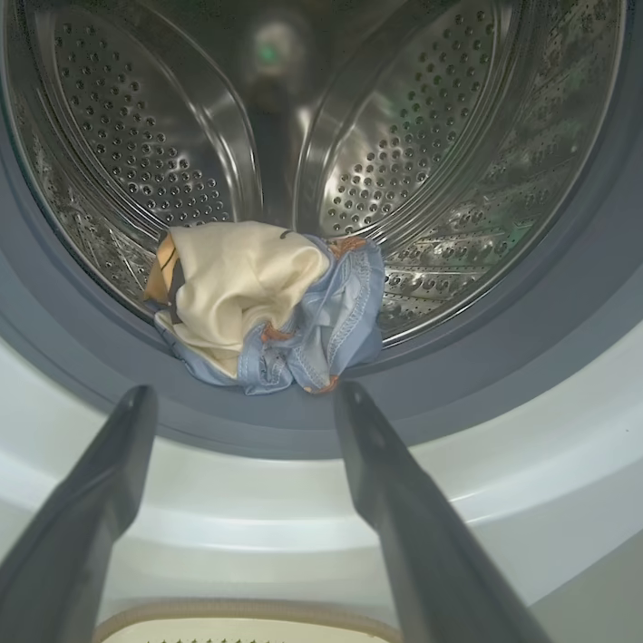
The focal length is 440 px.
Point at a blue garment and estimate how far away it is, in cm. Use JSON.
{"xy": [332, 327], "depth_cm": 24.5}
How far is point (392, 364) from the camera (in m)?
0.27
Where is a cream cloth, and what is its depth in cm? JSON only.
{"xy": [251, 264], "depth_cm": 23.3}
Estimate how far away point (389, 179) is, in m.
0.48
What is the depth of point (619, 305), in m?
0.19
